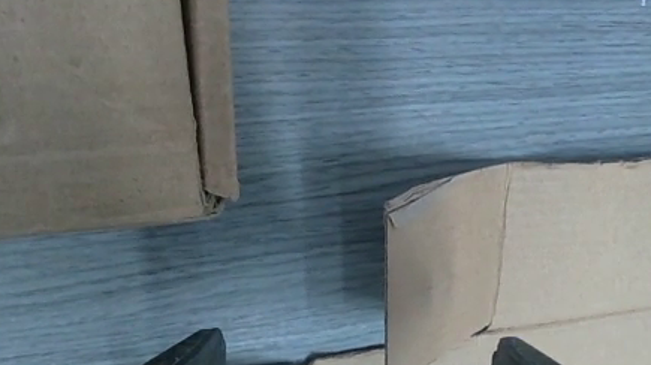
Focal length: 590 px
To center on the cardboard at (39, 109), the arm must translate left.
